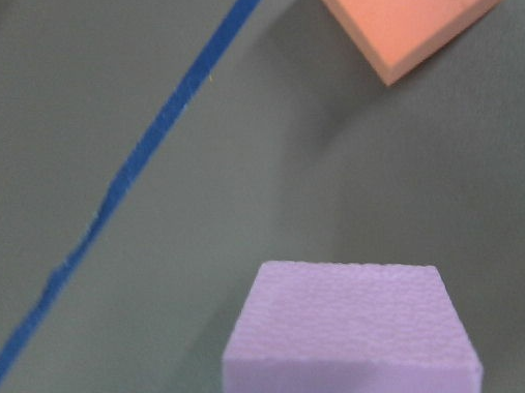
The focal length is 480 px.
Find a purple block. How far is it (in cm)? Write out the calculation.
Pixel: (391, 349)
Edge pixels: (235, 327), (463, 327)
Size in pixels = 463 − 235 = 228 px
True size ≈ 5.3 cm
Distance from the camera = focal length × true size / size in pixels = 480 × 5.3 / 228 = 11.2 cm
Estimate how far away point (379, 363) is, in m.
0.098
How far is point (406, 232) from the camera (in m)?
0.224
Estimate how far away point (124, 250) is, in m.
0.248
